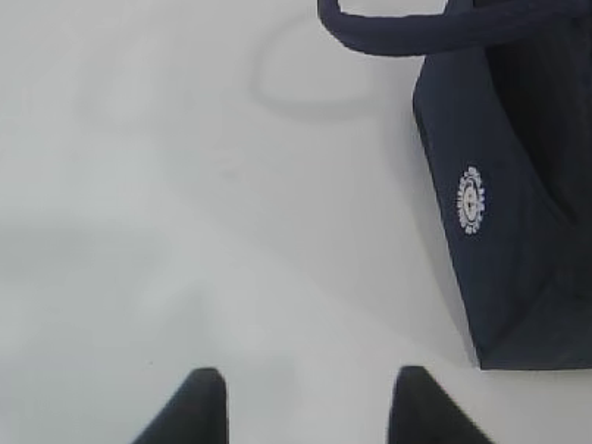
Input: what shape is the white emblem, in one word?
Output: oval
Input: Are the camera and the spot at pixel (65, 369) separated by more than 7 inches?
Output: yes
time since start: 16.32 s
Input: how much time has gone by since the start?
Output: 16.32 seconds
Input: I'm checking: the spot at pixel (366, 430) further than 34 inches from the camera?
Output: no
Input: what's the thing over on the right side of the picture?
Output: a dark navy bag
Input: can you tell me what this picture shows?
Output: a dark navy bag with a handle and a small white emblem sits on a plain white surface, with two dark gripper fingers at the bottom edge.
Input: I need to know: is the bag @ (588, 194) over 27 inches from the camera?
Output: no
